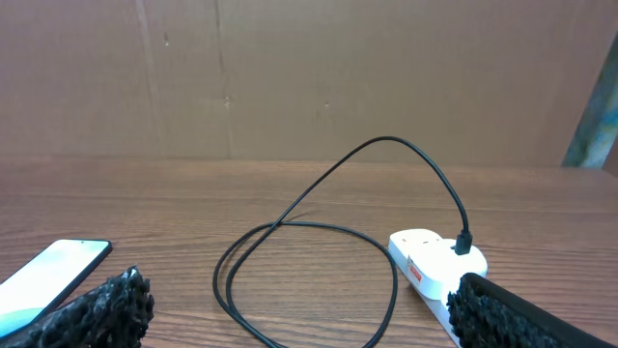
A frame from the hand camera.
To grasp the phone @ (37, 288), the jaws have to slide left.
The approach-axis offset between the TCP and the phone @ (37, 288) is 7 in.
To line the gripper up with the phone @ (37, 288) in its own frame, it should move 11 in to the left and 7 in down.
